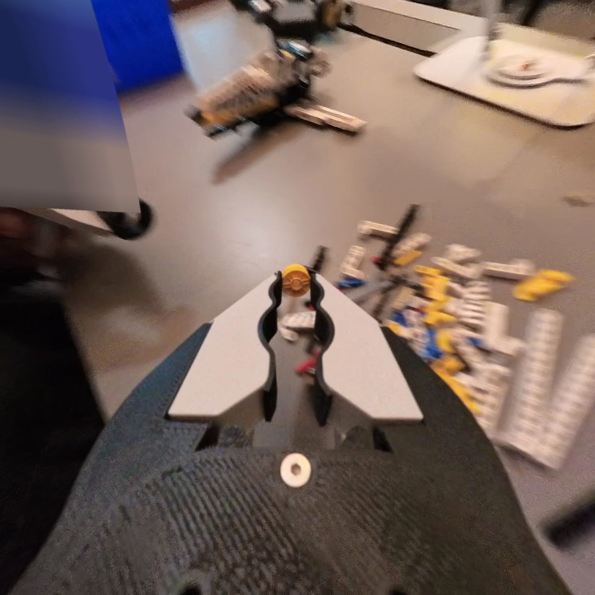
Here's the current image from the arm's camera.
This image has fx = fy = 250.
**Question:** depth of the spot at pixel (148, 57)
**Answer:** 16 in

**Question:** So how far away from us is the yellow wheel hub near (295, 279) in this picture?
**Answer:** 6 in

**Question:** How far does the brick-built model near (257, 93) lie from the point of view of this shot?
**Answer:** 11 in

**Question:** Tell which is farther away: the spot at pixel (273, 185) or the spot at pixel (424, 414).
**Answer:** the spot at pixel (273, 185)

**Question:** Distance from camera to the spot at pixel (279, 24) minus distance to the spot at pixel (288, 347): what is it?
**Answer:** 10 in

**Question:** Along the viewing direction, how far away is the spot at pixel (499, 126)?
**Answer:** 12 in

